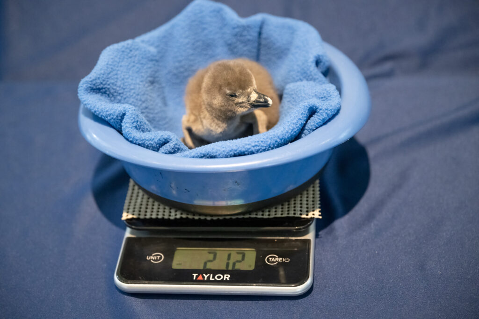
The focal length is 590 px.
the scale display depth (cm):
48.4
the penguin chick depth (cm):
51.1
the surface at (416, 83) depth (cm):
66.2
